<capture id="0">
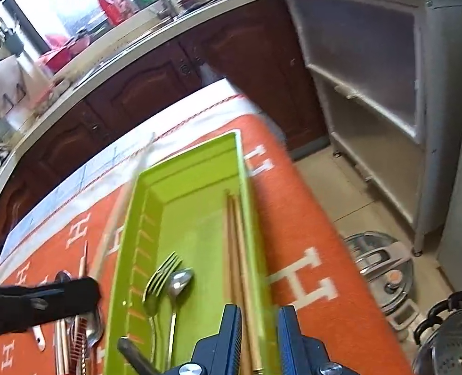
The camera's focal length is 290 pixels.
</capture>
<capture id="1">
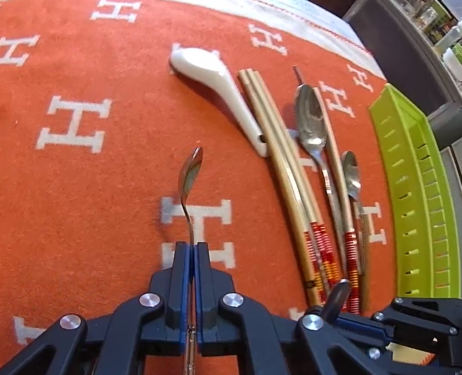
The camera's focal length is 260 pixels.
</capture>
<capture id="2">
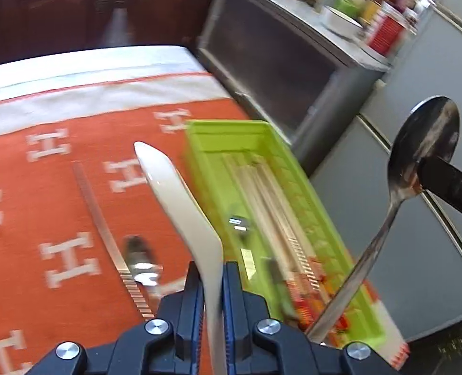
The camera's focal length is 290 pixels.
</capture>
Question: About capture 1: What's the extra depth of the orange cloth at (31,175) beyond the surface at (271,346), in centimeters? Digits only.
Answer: 6.2

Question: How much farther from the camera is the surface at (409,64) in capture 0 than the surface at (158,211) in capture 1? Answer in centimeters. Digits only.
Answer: 29.4

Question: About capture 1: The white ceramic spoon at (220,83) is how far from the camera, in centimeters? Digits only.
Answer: 19.1

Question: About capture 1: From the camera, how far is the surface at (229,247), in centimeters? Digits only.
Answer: 16.3

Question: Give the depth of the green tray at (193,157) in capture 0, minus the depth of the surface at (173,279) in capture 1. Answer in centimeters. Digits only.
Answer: 20.2

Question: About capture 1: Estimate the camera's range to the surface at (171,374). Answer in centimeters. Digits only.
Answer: 11.9

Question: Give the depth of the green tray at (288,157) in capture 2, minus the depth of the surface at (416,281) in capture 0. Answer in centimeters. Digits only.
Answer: -33.8

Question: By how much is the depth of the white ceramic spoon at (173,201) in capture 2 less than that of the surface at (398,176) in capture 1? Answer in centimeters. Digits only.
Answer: 14.8

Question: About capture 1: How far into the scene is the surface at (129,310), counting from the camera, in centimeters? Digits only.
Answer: 7.1

